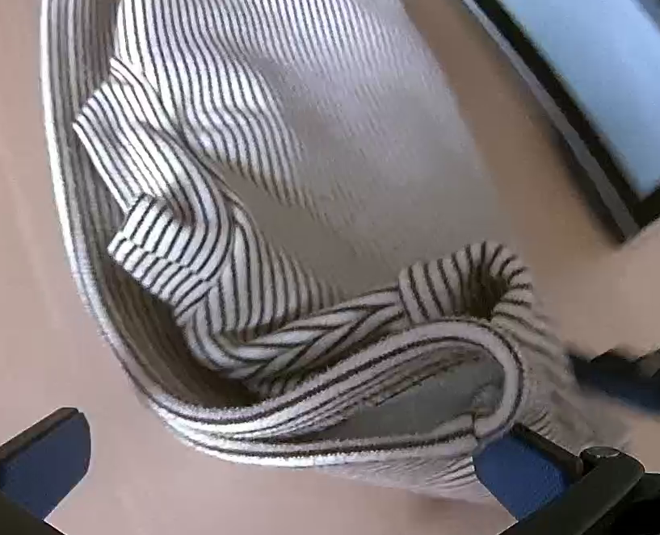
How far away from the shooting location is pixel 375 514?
21.9cm

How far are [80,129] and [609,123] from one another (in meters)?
0.33

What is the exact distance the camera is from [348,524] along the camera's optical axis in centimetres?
21.2

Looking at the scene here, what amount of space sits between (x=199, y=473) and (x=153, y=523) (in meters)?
0.03

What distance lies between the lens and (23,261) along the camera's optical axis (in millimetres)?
213

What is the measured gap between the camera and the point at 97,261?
0.682 ft

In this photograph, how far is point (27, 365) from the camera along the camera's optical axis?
19.7cm

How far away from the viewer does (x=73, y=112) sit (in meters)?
0.23

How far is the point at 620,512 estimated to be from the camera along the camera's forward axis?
0.259 ft

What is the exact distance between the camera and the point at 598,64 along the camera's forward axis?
368mm

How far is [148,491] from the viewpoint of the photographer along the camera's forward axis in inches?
7.32

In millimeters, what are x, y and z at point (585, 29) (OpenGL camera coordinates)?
(176, 160, -364)

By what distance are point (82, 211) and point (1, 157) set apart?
0.171ft

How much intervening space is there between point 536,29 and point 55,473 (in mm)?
406

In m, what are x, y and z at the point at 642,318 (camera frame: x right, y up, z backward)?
(0.235, -0.038, -0.411)

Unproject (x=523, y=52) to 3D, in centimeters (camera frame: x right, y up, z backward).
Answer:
(14.3, 15.4, -40.5)
